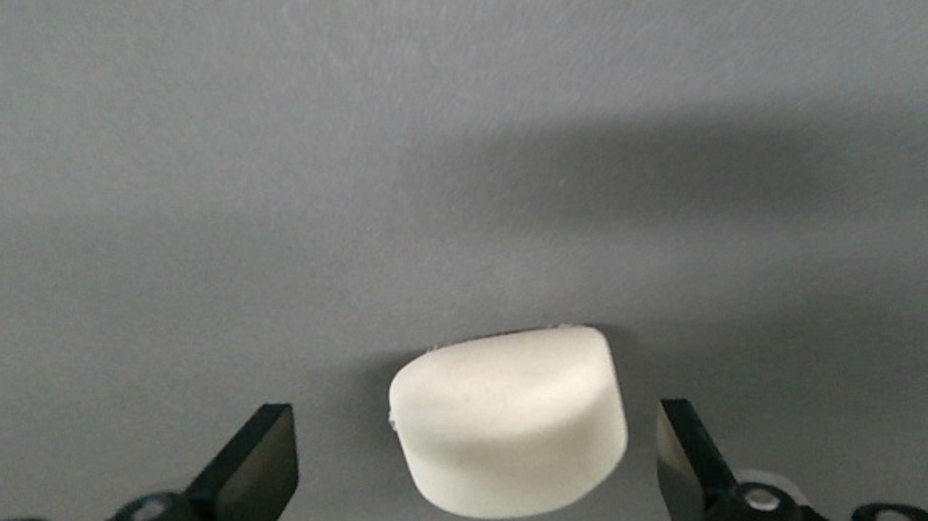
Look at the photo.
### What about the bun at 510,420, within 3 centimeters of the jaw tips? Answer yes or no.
Yes.

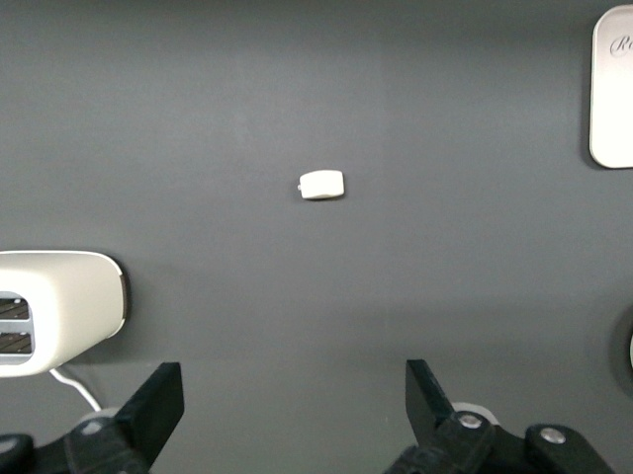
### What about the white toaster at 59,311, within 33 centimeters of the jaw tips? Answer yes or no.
No.

